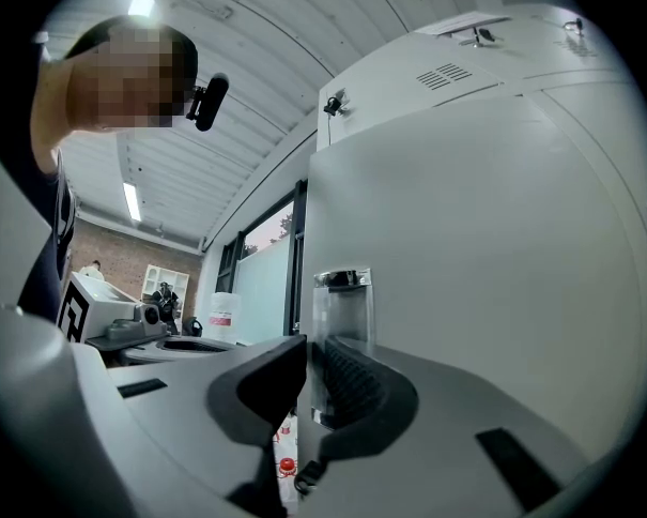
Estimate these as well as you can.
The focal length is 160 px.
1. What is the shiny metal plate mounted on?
The large pale panel
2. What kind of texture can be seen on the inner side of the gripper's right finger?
It has a bumpy, ridged texture on its black surface.
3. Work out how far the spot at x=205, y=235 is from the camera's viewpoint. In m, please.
3.27
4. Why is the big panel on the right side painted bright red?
The panel isn't red; it is a pale white or light grey.
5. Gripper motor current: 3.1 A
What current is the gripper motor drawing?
3.1 A
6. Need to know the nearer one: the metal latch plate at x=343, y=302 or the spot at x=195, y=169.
metal latch plate at x=343, y=302
